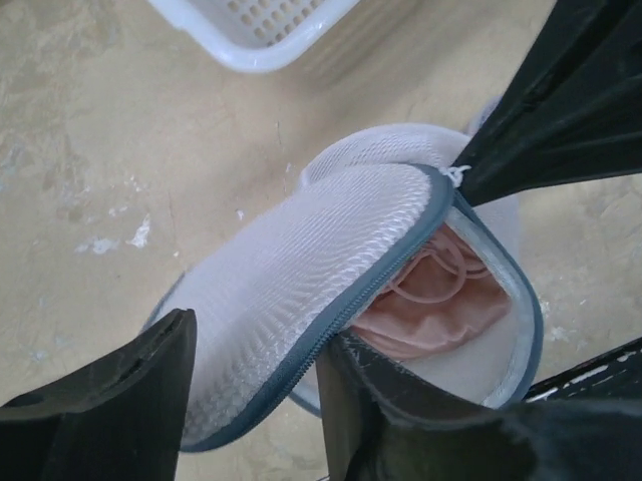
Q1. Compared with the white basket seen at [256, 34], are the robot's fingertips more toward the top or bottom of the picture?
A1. bottom

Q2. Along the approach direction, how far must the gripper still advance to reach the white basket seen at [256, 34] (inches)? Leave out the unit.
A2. 11

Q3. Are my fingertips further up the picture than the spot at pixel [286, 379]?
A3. yes

